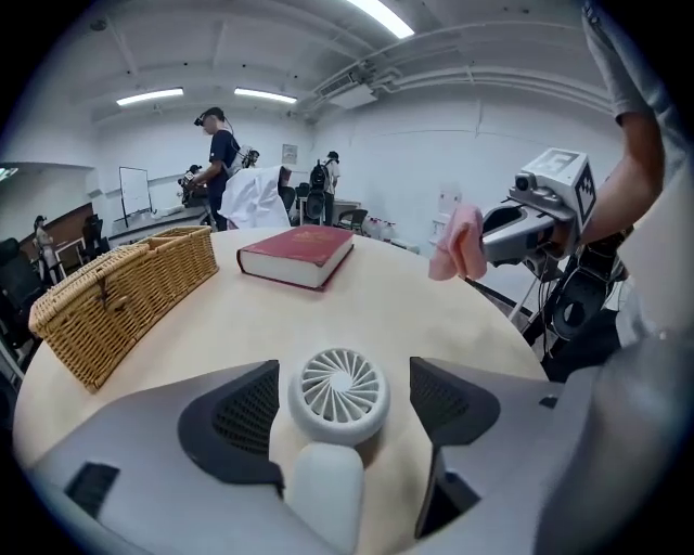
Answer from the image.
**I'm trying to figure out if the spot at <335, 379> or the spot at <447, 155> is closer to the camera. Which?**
the spot at <335, 379>

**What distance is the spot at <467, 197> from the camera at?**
around 6ft

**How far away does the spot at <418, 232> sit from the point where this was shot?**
around 8ft

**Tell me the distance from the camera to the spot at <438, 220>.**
around 7ft

